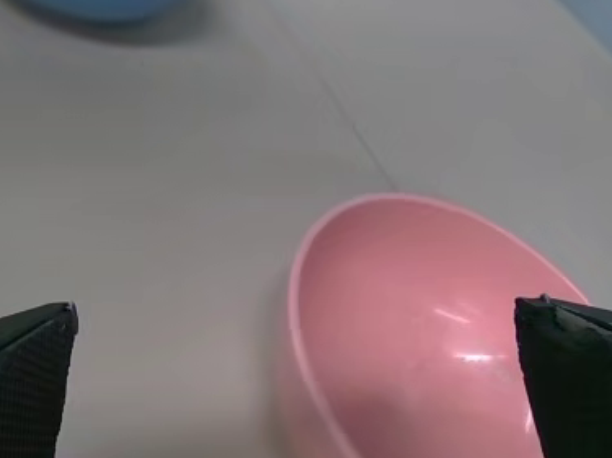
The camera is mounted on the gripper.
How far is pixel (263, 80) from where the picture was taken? About 36 centimeters.
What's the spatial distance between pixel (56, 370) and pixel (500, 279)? About 21 centimeters.
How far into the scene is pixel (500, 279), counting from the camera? About 27 centimeters.
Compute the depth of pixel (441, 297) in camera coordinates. About 27 centimeters.
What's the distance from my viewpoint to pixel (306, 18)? About 43 centimeters.
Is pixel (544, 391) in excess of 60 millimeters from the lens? Yes.
